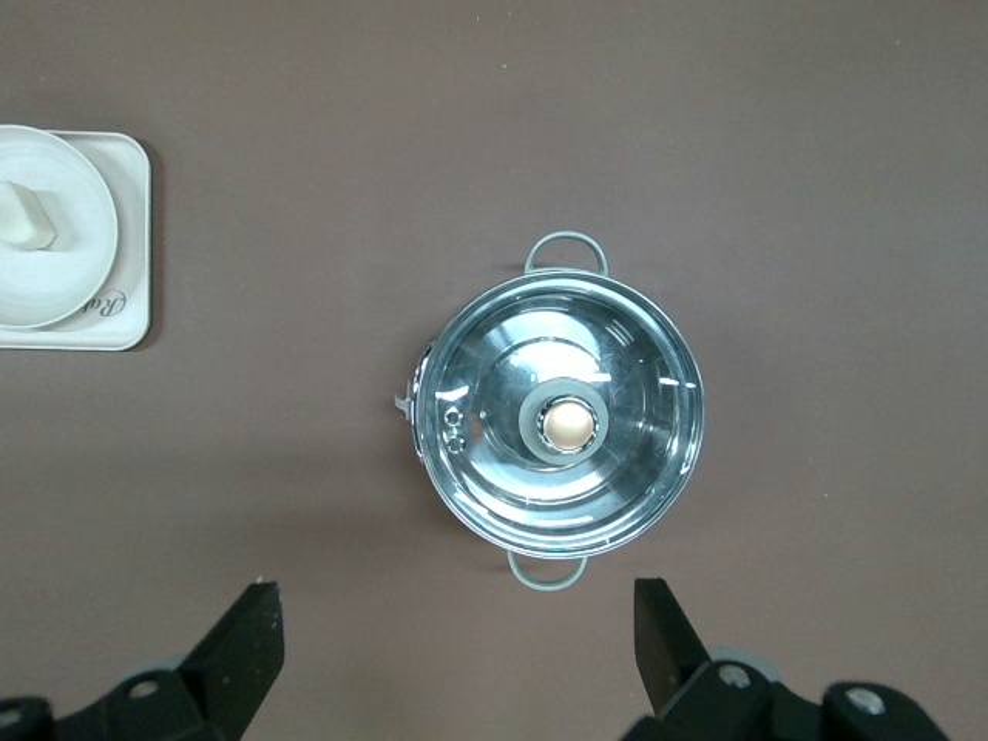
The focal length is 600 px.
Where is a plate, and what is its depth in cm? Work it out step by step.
Location: (47, 284)
Edges: (59, 138), (59, 320)
Apparent size = 320 - 138 = 182 px
Real size ~ 18.5 cm
Distance = focal length * real size / apparent size = 600 * 18.5 / 182 = 61.0 cm
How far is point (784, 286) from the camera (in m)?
0.63
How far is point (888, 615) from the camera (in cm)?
64.7
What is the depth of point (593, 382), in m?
0.59
